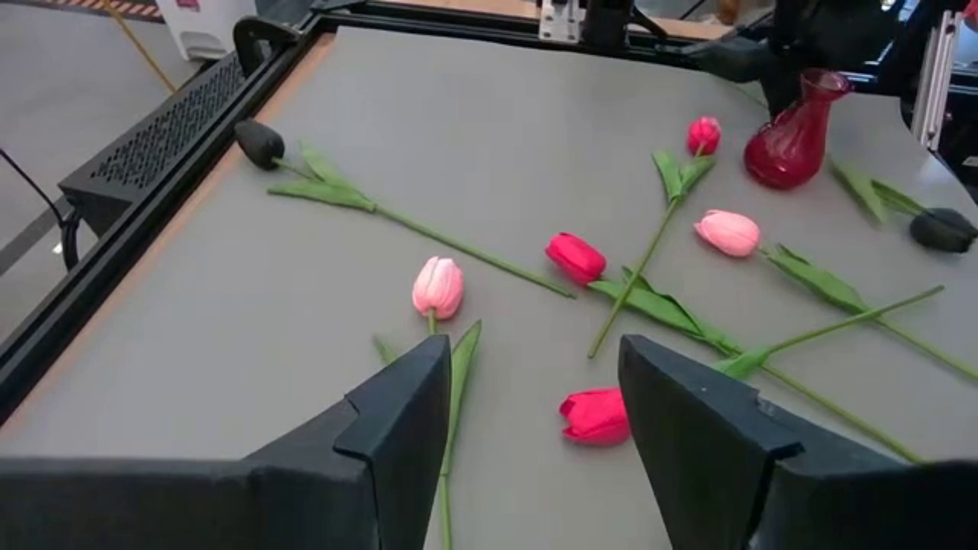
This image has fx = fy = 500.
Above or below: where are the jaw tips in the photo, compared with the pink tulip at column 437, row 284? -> below
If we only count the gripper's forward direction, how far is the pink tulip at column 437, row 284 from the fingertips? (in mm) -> 222
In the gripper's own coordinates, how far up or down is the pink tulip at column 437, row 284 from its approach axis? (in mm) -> 64 down
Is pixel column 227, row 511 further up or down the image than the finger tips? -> down
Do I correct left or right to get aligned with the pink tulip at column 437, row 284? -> left
